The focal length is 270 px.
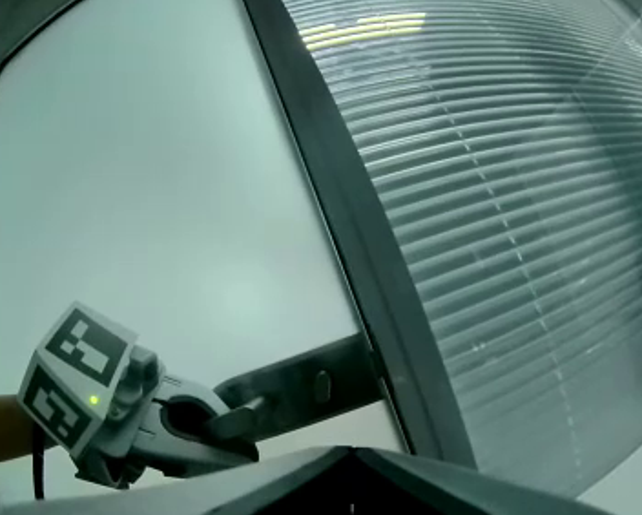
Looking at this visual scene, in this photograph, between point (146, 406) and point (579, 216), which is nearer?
point (146, 406)

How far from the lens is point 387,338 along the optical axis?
0.257m

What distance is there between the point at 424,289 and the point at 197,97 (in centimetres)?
41.6

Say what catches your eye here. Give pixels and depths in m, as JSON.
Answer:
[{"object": "handle plate", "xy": [307, 375], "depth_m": 0.278}]

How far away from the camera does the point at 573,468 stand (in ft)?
0.660

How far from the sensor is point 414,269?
0.285 meters

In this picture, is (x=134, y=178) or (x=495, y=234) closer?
(x=495, y=234)

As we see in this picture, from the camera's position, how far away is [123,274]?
0.323 m

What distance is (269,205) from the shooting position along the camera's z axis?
332mm

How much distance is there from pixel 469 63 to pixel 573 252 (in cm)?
32.9

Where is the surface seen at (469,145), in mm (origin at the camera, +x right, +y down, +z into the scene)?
(189, -153, 325)

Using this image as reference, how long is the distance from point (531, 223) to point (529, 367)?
0.180 m

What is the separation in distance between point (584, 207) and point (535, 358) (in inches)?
9.23

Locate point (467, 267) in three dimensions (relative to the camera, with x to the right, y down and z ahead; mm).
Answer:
(164, 8, 284)

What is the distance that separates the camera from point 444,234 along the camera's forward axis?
0.296 metres

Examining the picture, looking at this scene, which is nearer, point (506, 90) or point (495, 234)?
point (495, 234)

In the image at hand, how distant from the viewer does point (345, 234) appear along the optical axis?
0.942ft

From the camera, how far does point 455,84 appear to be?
35.3 centimetres
